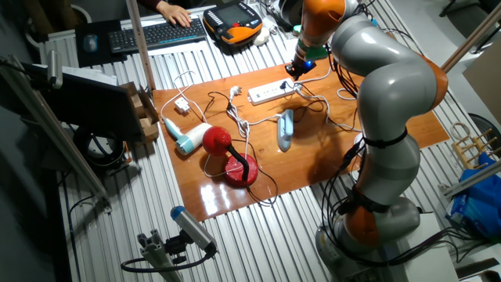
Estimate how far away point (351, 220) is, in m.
0.968
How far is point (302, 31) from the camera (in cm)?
116.2
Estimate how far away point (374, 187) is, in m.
0.919
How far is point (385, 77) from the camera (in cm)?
79.5
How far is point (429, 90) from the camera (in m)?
0.792
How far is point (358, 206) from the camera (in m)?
0.951
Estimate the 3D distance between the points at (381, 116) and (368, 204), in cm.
25.6
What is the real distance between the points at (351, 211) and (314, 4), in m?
0.599
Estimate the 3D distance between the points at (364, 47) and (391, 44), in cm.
6.6
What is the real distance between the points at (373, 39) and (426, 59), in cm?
13.6
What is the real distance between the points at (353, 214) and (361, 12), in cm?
57.2
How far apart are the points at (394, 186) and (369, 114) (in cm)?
21.3
